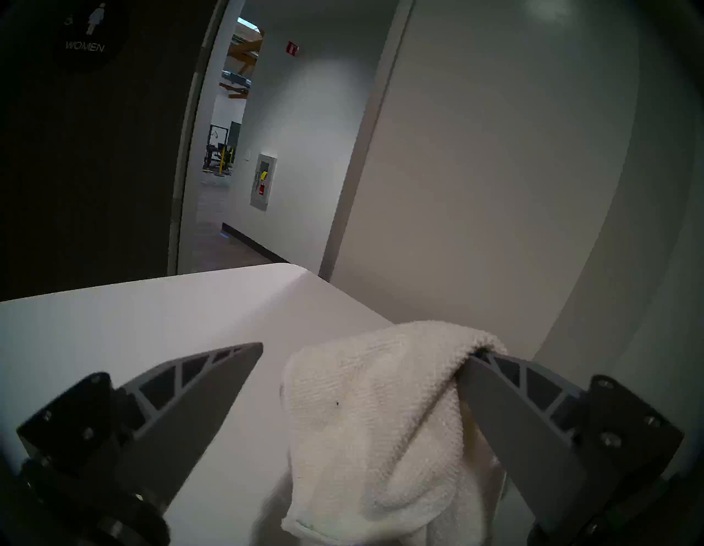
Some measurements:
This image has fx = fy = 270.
Camera distance of pixel (222, 35) in cm? Number only.
Answer:
90
Hey, which is nearer the camera, pixel (263, 342) or the white tabletop at pixel (114, 342)?
Answer:
white tabletop at pixel (114, 342)
How much deeper does pixel (159, 230) sit in the image than pixel (156, 283) in cm? Number only.
Answer:
73
Looking from the camera, how much further away is pixel (284, 35) than pixel (99, 276) in cm? Number only.
Answer:
167
How far is pixel (187, 241) from where the picture was taken in cm? Number only.
Answer:
122
How much distance lies between the white tabletop at pixel (114, 342) and pixel (222, 35), point to point in cm? Number only.
Answer:
129
